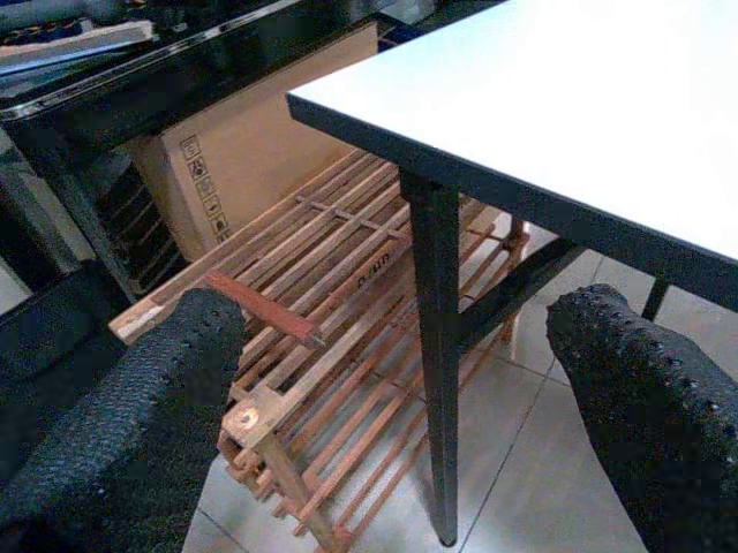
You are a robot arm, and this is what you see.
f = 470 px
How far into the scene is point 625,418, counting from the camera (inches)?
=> 3.0 inches
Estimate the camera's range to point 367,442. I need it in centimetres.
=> 56.1 centimetres
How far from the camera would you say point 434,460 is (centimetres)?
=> 54.8 centimetres
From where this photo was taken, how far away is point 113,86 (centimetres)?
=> 42.4 centimetres
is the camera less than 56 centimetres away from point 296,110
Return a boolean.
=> true
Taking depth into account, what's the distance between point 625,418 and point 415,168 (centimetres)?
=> 18.6 centimetres
